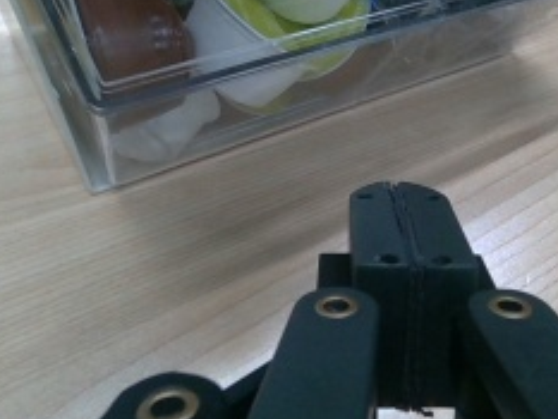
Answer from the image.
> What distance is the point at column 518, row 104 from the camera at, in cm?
around 28.4 centimeters
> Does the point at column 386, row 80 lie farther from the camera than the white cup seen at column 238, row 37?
yes
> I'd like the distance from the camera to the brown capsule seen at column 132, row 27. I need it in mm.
around 168 millimeters
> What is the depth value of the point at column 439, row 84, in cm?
around 29.0 centimeters
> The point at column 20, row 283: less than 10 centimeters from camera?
no
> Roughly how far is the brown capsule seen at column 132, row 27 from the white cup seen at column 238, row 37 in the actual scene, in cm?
around 3.2 centimeters
